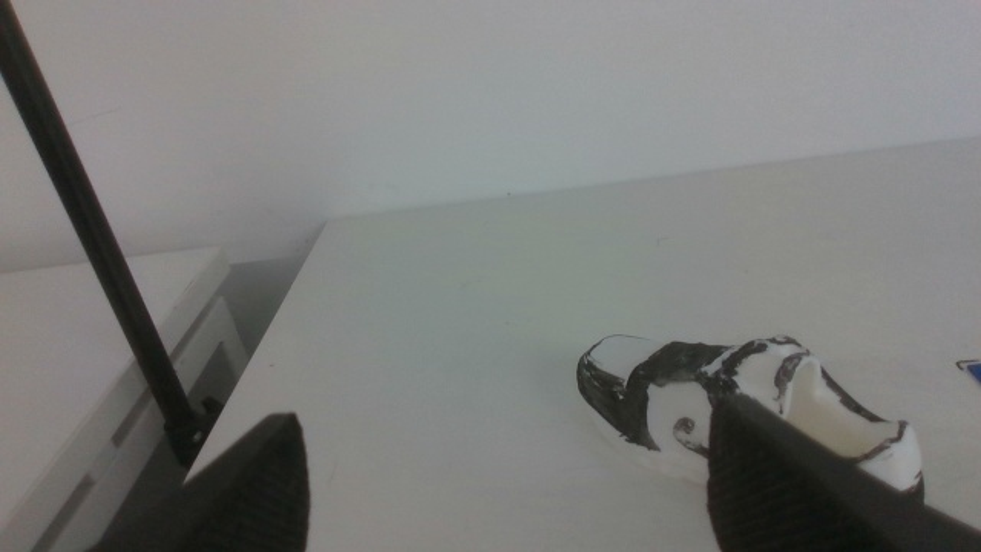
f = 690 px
[INFO] thin black pole in view: Y
